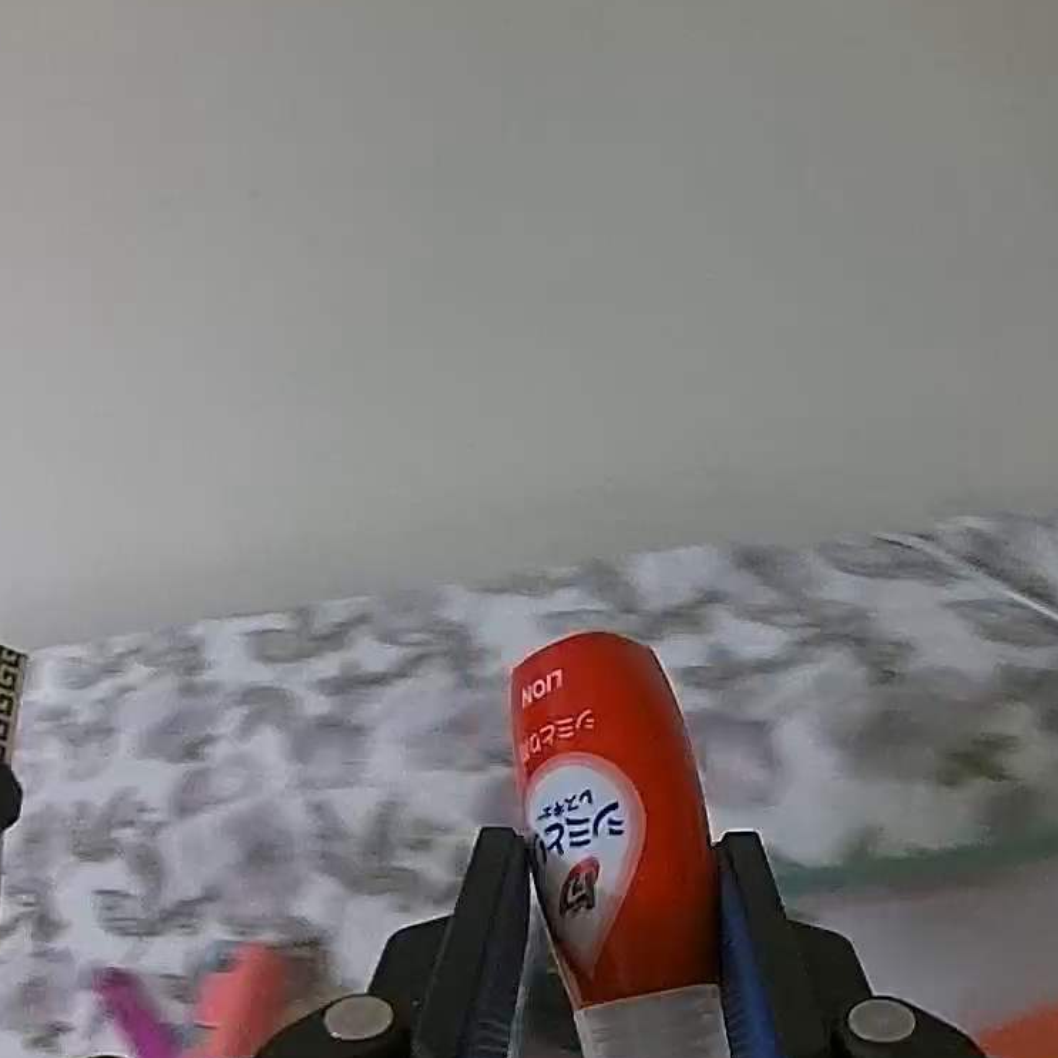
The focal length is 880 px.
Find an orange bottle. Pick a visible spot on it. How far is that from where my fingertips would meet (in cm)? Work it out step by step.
Where the fingertips would meet: pixel (615, 865), depth ≈ 12.9 cm
Orange bottle: pixel (604, 761), depth ≈ 11.4 cm
Ahead = object depth - fingertip depth = 11.4 - 12.9 = -1.5 cm
Right of the fingertips ≈ -0.2 cm
Down from the fingertips ≈ -1.9 cm
Distance = √(ahead² + right² + down²) = √((-1.5)² + (-0.2)² + (-1.9)²) = 2.4 cm
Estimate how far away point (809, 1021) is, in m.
0.078
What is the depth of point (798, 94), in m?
0.325
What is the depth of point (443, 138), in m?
0.361
